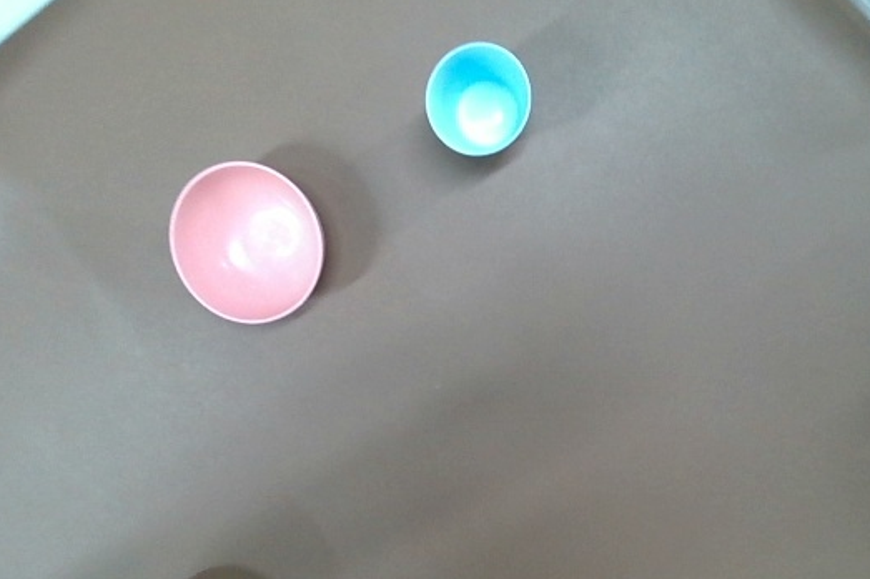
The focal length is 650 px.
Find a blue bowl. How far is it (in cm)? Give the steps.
Pixel: (479, 95)
Edges: (426, 98), (529, 98)
Span in the image = 529 − 426 = 103 px
Actual span ≈ 8.1 cm
Distance = focal length × actual span ÷ span in the image = 650 × 8.1 ÷ 103 = 51.1 cm
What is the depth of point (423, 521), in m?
0.652
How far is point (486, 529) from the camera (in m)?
0.645
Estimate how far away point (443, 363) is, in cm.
60.6
